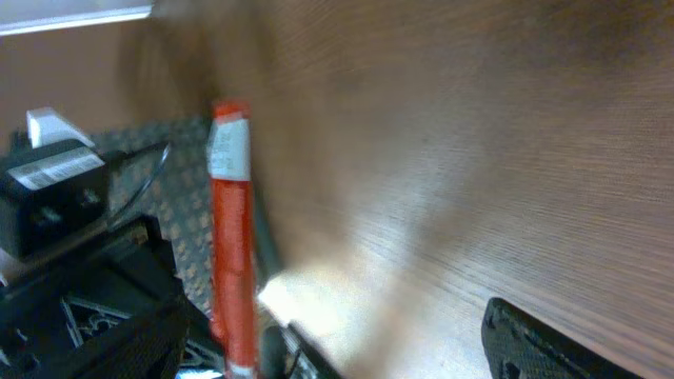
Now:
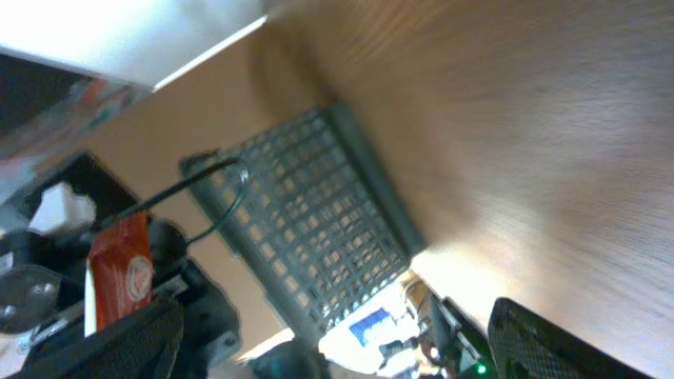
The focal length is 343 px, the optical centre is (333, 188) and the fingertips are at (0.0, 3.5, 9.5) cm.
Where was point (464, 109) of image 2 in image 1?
[361, 145]
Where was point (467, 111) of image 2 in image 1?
[363, 146]
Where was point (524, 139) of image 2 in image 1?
[406, 174]
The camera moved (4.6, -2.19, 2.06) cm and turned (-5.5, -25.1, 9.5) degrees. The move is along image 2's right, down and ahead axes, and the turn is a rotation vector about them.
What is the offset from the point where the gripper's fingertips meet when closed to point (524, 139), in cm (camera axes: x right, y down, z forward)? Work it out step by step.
Match in image 1: (406, 174)
Lens distortion: small
With the camera's turn undone = (406, 174) rotated by (5.5, 25.1, -9.5) degrees = (586, 104)
Shift in x = 586 − 524 = 62 px
Pixels from centre = 586 − 333 = 253 px
Depth = (focal length × move right − pixels from centre × move ahead) / shift = (343 × 4.6 − 253 × 2.06) / 62 = (1577.8 − 521.18) / 62 = 1056.62 / 62 = 17.0 cm
Right of the camera = (x − centre x) × depth / focal length = (524 − 333) × 17.0 / 343 = 9.5 cm
Down from the camera = (y − centre y) × depth / focal length = (139 − 188) × 17.0 / 343 = -2.4 cm
From the fingertips = (right, down, depth) − fingertips = (9.5, -2.4, 17.0) − (0.0, 3.5, 9.5) = (9.5, -5.9, 7.5) cm
Between the fingers? no
